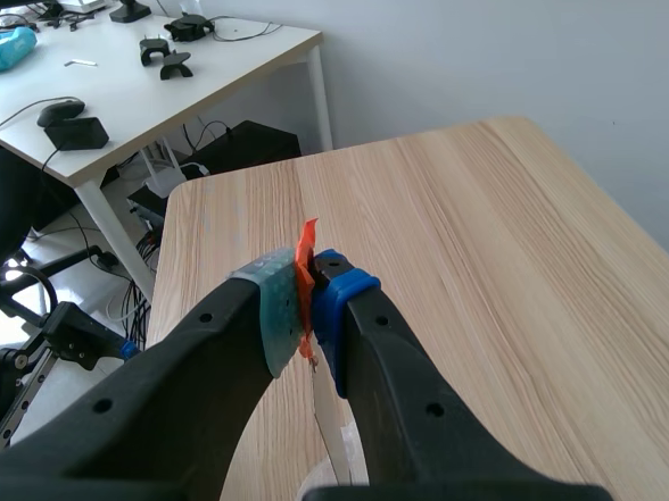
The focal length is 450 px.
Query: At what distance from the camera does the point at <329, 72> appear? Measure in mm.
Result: 1171 millimetres.
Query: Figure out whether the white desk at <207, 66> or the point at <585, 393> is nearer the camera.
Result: The point at <585, 393>.
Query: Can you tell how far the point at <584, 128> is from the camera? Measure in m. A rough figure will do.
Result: 0.86 metres.
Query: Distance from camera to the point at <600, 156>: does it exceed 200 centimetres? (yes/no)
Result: No.
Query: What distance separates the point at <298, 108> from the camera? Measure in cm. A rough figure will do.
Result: 128 centimetres.
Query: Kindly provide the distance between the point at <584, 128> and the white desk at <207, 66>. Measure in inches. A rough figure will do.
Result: 33 inches.
